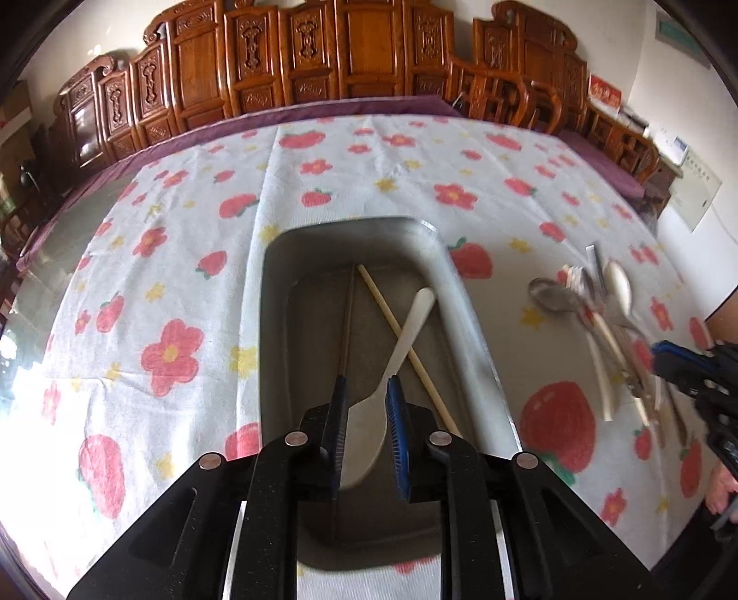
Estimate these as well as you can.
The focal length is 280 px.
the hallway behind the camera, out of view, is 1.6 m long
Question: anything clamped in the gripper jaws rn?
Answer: not clearly, jaws look open over the white spoon

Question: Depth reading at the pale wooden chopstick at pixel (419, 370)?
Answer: The pale wooden chopstick at pixel (419, 370) sits about 18.6 centimetres away.

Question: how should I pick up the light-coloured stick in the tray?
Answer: close the jaws across its thin width, gently

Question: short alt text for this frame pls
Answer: gripper over utensils on a strawberry-print tablecloth

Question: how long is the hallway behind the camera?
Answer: 1.6 m

